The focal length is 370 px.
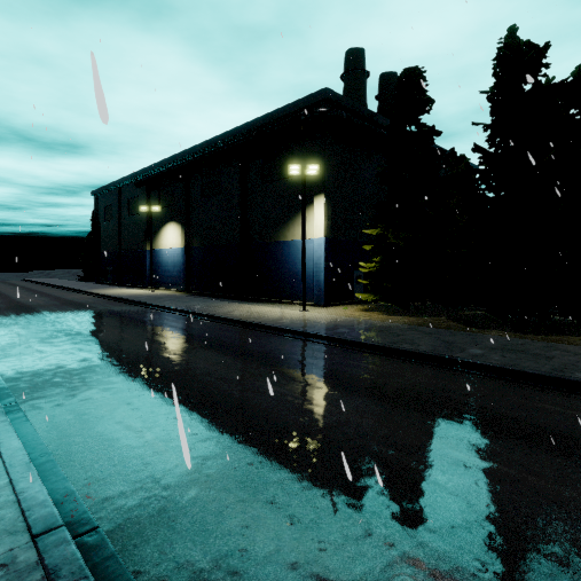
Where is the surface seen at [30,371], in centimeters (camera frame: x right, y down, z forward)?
(-822, 255, 1127)

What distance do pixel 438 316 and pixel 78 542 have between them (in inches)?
867

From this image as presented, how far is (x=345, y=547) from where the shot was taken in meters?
4.60

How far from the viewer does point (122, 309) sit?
26423mm

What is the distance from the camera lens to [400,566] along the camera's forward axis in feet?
14.3

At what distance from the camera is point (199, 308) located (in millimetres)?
25226

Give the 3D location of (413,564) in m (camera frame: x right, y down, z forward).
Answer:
(1.36, 3.07, 4.39)

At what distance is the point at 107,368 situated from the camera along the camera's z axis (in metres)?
11.8

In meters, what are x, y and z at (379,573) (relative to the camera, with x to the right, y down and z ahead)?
(0.96, 3.08, 4.25)

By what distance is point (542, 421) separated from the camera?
27.4ft

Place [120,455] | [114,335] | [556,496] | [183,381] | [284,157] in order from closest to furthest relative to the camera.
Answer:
1. [556,496]
2. [120,455]
3. [183,381]
4. [114,335]
5. [284,157]

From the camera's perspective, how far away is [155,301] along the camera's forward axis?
29.5 meters

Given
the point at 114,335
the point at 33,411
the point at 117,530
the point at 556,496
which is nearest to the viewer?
the point at 117,530

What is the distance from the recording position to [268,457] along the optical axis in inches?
258

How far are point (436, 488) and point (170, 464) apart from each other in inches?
167

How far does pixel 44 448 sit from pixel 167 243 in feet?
134

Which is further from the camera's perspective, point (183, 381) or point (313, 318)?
point (313, 318)

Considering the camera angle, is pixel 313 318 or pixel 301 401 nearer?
pixel 301 401

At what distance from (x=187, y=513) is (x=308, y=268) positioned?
24661 millimetres

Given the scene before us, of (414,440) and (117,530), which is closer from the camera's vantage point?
(117,530)

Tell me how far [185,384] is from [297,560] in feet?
22.0

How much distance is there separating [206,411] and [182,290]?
115ft

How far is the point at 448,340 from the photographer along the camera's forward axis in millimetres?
15287
